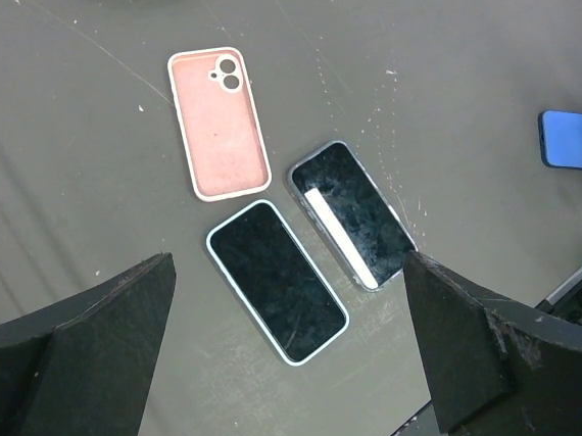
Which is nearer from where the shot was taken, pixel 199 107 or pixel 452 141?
pixel 199 107

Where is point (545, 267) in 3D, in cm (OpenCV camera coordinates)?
(29.3, 5.6, 46.0)

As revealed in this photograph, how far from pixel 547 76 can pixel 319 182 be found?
0.344 metres

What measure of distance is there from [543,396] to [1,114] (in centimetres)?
43.8

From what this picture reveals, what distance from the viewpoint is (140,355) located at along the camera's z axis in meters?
0.117

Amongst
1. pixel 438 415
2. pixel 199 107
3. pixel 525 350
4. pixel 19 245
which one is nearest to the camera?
pixel 525 350

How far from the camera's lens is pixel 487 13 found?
19.47 inches

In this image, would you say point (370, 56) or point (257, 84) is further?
point (370, 56)

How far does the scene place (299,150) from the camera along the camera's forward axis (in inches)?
16.29

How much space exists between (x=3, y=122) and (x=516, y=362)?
428 millimetres

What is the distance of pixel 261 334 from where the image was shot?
1.243 feet

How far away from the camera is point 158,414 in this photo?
0.350m

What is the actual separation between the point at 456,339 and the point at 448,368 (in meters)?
0.011

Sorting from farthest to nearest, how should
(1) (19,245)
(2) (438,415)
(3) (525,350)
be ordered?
(1) (19,245) > (2) (438,415) > (3) (525,350)

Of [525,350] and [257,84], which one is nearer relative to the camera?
[525,350]

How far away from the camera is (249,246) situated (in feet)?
1.239

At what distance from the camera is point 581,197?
48.5 centimetres

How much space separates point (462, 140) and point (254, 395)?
1.163 ft

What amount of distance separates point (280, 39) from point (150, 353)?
1.258 feet

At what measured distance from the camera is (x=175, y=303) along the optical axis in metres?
0.366

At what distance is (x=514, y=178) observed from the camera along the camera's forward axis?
46.7 centimetres

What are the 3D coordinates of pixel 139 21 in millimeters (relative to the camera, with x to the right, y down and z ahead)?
(-153, -198, 395)

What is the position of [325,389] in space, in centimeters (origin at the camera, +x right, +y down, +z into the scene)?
(3.3, 16.5, 38.5)
